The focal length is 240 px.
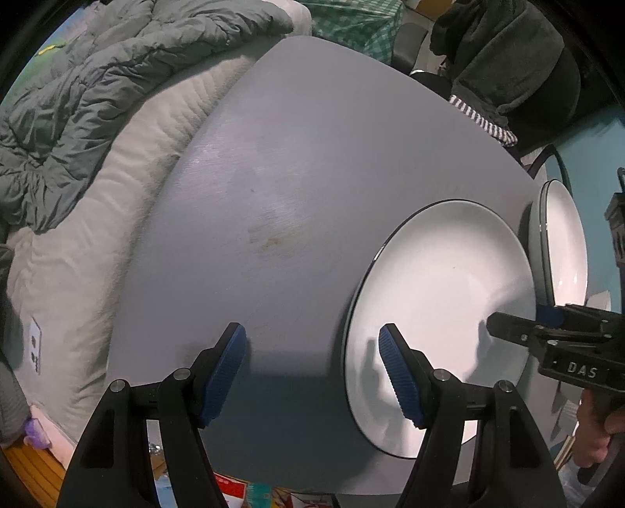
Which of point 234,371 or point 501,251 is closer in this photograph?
point 234,371

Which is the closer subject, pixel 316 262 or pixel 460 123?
pixel 316 262

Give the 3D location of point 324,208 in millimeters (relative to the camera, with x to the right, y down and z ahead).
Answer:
(8, -33, 139)

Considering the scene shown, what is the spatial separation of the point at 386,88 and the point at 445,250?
0.145m

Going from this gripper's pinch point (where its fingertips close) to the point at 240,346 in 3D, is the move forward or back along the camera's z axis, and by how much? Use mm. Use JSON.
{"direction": "back", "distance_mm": 28}

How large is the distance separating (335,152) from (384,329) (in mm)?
111

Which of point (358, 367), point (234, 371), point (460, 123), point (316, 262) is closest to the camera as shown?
point (234, 371)

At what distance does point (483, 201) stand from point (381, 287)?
0.446 feet

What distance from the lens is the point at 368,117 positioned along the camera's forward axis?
150 mm

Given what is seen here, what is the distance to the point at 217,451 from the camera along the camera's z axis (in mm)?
115

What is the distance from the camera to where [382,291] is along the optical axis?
0.122 m

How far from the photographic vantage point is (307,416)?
128 mm

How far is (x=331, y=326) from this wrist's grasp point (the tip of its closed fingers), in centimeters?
1.3

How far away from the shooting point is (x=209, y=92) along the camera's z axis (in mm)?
393

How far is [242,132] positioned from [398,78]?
155 millimetres

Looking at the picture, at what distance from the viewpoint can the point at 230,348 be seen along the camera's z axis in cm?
9.2

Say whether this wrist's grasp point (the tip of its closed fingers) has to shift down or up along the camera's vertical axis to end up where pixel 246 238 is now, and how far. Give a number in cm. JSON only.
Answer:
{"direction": "up", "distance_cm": 4.9}

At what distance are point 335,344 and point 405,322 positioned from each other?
45 mm

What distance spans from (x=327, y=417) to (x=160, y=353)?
111mm

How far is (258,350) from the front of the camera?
0.418ft

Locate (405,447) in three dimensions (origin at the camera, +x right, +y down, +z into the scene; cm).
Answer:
(5.8, 11.4, 10.8)

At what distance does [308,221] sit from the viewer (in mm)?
137

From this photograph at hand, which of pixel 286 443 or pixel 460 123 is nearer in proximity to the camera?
pixel 286 443

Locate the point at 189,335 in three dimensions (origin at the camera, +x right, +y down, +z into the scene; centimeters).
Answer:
(-7.0, 4.1, 12.1)

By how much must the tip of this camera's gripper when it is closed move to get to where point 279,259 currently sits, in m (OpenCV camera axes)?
(-0.017, -0.037, 0.003)

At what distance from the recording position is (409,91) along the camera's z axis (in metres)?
0.162

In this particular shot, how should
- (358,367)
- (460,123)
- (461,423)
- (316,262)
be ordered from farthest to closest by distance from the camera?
(460,123), (316,262), (358,367), (461,423)
